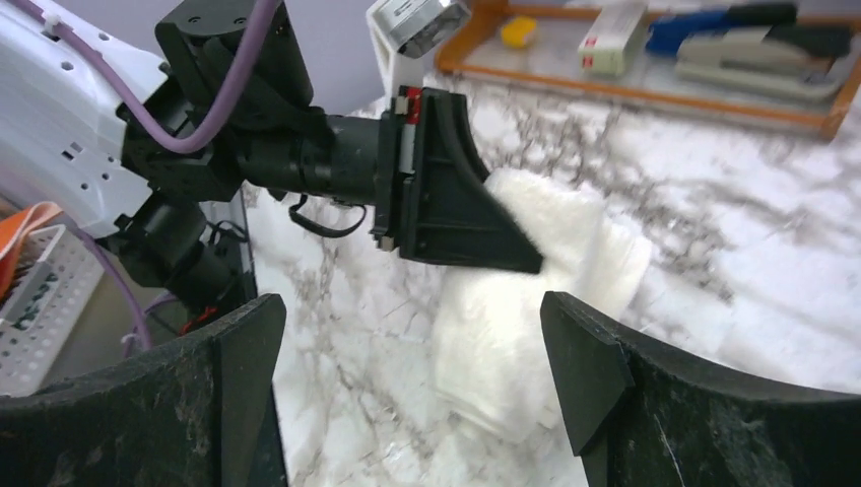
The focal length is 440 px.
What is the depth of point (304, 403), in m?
0.396
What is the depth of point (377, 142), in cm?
26.2
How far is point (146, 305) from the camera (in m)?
0.547
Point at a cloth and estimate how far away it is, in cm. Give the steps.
Position in the image: (491, 364)
Endpoints: (474, 424), (581, 192)
Apparent size = sqrt((581 - 474)^2 + (424 - 192)^2) = 255 px
Real size: about 15.4 cm
Depth = focal length * real size / apparent size = 440 * 15.4 / 255 = 26.6 cm
